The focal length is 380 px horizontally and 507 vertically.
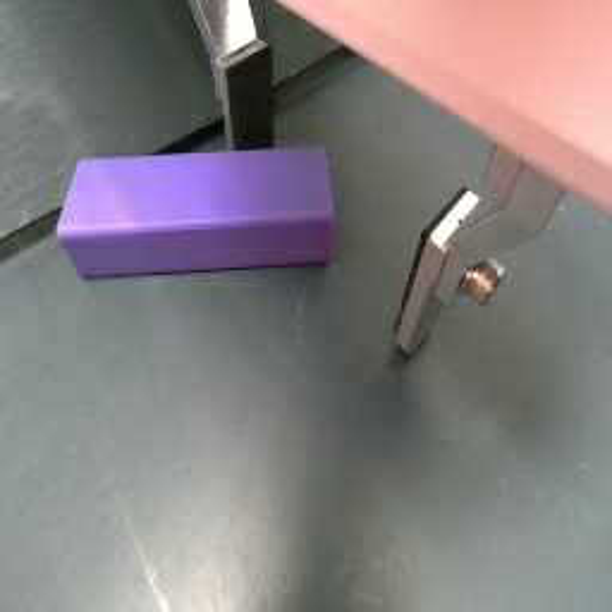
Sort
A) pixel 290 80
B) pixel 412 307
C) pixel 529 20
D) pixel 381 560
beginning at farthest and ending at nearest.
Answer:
pixel 290 80
pixel 412 307
pixel 381 560
pixel 529 20

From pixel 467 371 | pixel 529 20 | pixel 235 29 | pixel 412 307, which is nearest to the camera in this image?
pixel 529 20

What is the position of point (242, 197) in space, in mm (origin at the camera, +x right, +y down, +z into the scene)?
(-21, -31, 140)

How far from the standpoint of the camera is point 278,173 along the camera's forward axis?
146mm

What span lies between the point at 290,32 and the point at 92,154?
0.362 feet

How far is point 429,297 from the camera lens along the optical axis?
14.3cm

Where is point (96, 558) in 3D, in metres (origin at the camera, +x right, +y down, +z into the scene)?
(-0.057, 0.053, 0.105)

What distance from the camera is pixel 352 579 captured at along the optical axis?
0.10m

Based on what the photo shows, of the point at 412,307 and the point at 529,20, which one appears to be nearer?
the point at 529,20

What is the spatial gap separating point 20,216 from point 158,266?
0.197ft

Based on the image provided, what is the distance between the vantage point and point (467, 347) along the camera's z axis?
13.5 centimetres

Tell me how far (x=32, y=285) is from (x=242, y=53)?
0.12 m

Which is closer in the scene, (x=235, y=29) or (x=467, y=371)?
(x=467, y=371)

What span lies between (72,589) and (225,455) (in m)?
0.05

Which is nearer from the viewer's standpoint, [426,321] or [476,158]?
[426,321]

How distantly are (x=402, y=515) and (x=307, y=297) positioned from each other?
6.6 centimetres

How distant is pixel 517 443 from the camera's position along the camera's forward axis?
120mm

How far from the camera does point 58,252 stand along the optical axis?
0.15 metres

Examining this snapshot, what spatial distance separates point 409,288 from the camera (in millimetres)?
152

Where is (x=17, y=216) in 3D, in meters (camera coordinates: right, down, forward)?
(-0.113, -0.028, 0.149)

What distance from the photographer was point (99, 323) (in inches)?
5.49

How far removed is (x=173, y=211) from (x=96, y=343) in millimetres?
46

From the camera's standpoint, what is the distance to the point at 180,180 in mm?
144
